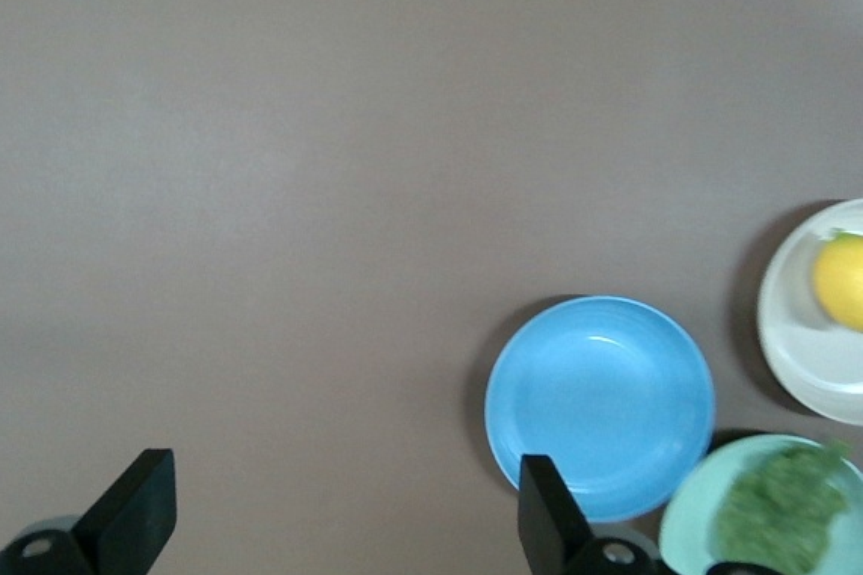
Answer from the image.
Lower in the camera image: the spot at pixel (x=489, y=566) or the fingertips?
The spot at pixel (x=489, y=566) is lower in the camera image.
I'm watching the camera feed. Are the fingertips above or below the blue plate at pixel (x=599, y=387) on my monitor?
The fingertips appear below the blue plate at pixel (x=599, y=387) in the shot.
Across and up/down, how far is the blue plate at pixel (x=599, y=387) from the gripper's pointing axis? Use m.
It's 0.200 metres to the right and 0.080 metres down.
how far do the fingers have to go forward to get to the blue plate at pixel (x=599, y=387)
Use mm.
About 348 millimetres.
